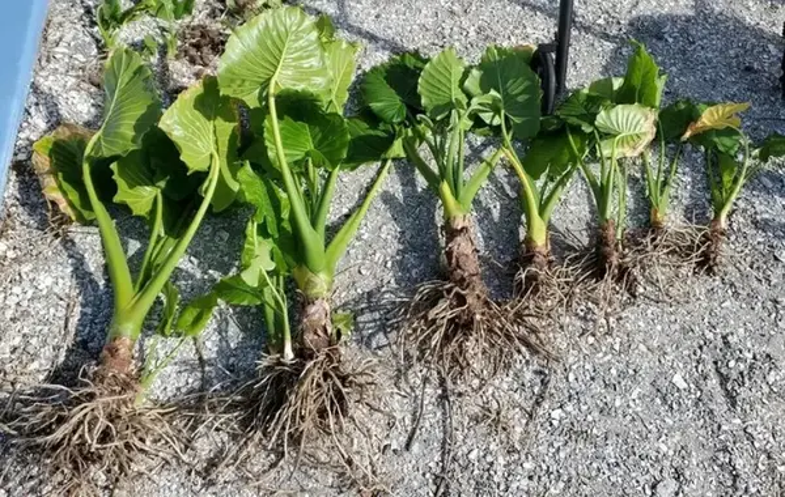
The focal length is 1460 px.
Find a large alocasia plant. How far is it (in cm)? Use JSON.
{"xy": [172, 211], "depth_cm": 302.8}
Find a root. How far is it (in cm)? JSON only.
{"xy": [298, 412], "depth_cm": 276.6}
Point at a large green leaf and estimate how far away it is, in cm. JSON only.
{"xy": [207, 135], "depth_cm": 300.4}
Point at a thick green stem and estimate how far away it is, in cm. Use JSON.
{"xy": [296, 198], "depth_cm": 290.1}
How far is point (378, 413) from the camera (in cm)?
286.0
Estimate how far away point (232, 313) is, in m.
2.997
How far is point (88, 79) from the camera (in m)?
3.419
